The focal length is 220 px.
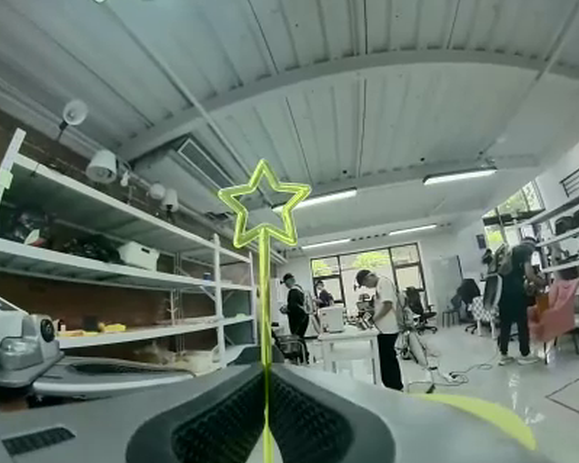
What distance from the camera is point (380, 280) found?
2.338m

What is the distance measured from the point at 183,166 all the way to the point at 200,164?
19.0 centimetres

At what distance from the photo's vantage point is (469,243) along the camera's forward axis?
5373 millimetres

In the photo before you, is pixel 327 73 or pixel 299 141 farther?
pixel 299 141

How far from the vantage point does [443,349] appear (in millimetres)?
3331

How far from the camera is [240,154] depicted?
263.4cm

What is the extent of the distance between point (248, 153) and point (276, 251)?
3.392 m

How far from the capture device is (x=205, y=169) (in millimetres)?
2329

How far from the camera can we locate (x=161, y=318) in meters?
2.109

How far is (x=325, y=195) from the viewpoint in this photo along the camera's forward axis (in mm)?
3115

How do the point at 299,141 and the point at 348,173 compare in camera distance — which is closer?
the point at 299,141

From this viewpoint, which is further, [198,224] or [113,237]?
[198,224]

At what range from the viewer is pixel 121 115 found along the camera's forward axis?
1.663 metres

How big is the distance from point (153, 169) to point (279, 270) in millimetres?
4439

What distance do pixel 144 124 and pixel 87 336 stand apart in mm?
2007

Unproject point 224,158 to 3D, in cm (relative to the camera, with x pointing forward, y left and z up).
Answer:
(263.8, 81.0, 93.0)

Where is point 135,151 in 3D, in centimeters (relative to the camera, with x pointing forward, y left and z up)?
(191.2, 157.3, 87.1)
